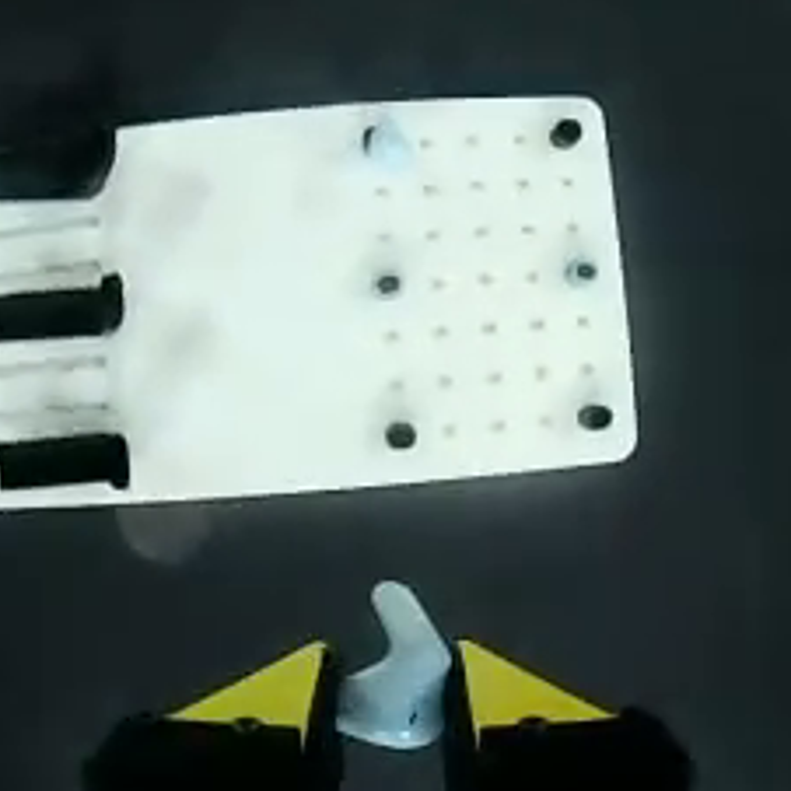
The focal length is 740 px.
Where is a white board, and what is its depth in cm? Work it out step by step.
Pixel: (330, 288)
Opposite edges: (268, 115), (300, 492)
Size in the image = √((300 − 268)² + (492 − 115)²) = 378 px
Actual size ≈ 15.7 cm
Distance = focal length × actual size ÷ size in the image = 740 × 15.7 ÷ 378 = 30.7 cm
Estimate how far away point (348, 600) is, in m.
0.30
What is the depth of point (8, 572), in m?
0.29
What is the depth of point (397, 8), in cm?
30.2
